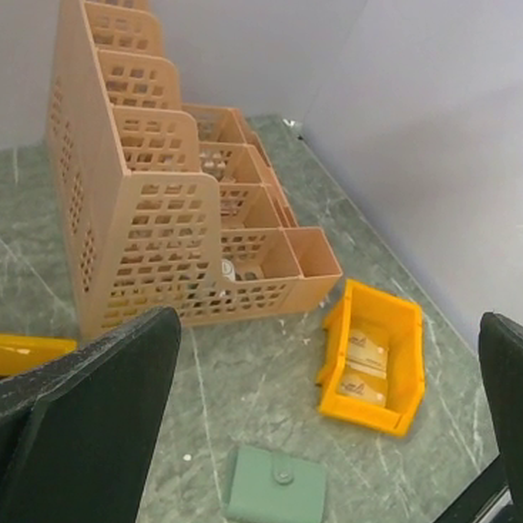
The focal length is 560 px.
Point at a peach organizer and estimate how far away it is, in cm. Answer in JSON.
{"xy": [170, 191], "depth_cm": 48.8}
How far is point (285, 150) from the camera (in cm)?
101.3
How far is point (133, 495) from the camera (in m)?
0.13
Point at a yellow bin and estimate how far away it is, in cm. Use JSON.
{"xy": [392, 317], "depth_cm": 79.8}
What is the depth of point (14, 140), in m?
0.75
